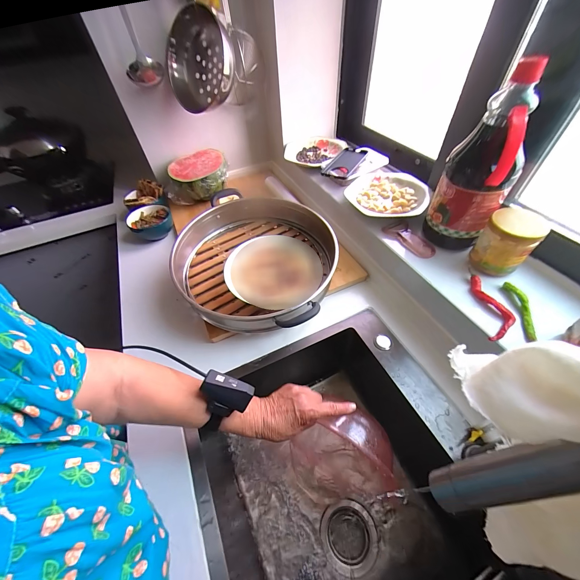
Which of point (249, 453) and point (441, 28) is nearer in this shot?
point (249, 453)

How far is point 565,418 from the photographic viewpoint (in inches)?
4.20

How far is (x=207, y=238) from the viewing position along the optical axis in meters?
0.693

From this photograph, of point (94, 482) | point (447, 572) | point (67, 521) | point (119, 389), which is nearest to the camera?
point (67, 521)

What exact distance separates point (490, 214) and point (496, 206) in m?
0.015

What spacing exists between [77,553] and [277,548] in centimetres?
46.2

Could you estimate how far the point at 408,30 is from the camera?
80.9 centimetres

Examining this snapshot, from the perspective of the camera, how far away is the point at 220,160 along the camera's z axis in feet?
2.704

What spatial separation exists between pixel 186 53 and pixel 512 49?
0.691m

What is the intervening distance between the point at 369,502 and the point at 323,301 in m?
0.419

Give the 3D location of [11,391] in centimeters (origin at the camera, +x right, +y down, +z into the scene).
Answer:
(-18.4, 6.7, 17.1)

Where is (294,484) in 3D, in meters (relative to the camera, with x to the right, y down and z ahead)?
(0.010, 0.411, 0.546)

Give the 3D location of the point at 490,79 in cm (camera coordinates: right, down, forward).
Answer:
(36.4, -38.1, 46.8)

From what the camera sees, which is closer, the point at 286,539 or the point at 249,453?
the point at 286,539

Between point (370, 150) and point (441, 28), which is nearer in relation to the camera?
point (370, 150)

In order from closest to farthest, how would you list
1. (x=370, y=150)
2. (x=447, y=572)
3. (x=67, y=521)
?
(x=67, y=521), (x=447, y=572), (x=370, y=150)

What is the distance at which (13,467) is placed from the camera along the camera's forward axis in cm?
15.9

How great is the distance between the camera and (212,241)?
2.256 feet

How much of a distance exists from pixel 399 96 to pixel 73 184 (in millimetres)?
1289

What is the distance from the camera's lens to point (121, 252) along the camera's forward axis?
2.532ft

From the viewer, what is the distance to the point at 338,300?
62.1cm

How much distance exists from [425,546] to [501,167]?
26.35 inches

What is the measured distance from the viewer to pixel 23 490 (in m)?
0.152
